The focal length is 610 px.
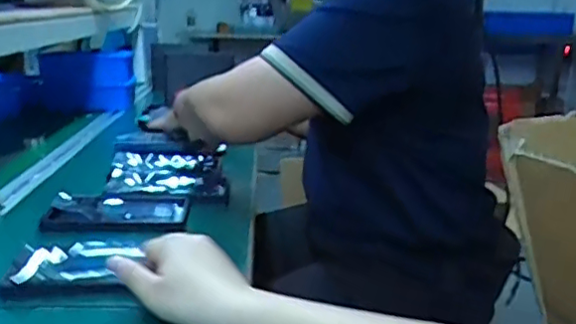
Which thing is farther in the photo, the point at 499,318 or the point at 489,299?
the point at 499,318

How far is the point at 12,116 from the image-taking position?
52.89 inches

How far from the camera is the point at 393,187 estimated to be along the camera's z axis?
844 mm

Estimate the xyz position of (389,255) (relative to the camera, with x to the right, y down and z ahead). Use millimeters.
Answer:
(132, 122, 795)

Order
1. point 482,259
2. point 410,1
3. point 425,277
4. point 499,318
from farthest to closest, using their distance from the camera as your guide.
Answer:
point 499,318 > point 482,259 > point 425,277 > point 410,1

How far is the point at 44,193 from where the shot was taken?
0.778 metres

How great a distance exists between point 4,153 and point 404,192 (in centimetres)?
92.6

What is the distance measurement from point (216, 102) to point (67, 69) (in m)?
0.754

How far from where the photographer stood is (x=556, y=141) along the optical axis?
1.981 feet

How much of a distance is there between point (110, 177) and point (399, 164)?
403mm

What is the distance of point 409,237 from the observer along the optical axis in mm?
861

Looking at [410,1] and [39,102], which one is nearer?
[410,1]

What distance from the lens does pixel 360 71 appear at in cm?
88.0

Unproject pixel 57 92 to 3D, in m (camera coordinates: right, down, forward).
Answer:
(-0.519, -0.155, 1.376)

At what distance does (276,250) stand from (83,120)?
61.5cm

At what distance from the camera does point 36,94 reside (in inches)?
53.66

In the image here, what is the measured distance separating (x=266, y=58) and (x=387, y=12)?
0.157 m

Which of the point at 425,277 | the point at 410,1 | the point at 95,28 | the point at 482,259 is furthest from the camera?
the point at 95,28

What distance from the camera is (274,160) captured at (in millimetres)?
1796

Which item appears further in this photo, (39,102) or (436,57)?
(39,102)

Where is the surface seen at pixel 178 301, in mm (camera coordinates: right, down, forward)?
(-84, 107, 470)

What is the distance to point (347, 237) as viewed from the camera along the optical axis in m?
0.854

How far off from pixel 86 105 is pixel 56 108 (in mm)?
67
